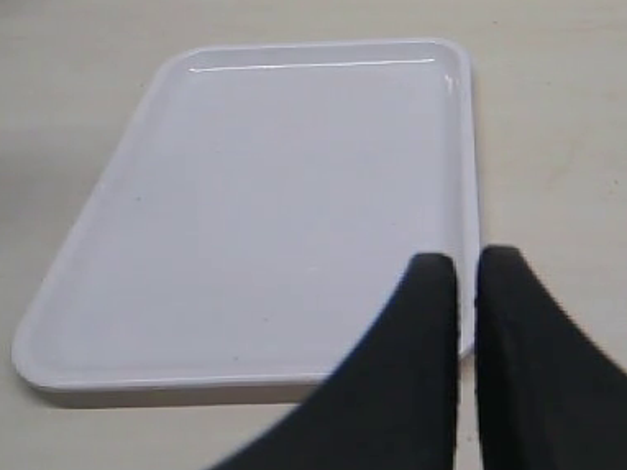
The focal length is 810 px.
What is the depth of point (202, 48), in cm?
54.5
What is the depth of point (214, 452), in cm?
30.9
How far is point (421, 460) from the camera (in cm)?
6.3
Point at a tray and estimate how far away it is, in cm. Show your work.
Position in the image: (268, 194)
Opposite edges: (76, 224), (476, 206)
Span in the image = √((476 - 76)² + (224 - 206)²) = 400 px
Actual span ≈ 19.6 cm
Distance = focal length × actual span / span in the image = 810 × 19.6 / 400 = 39.7 cm
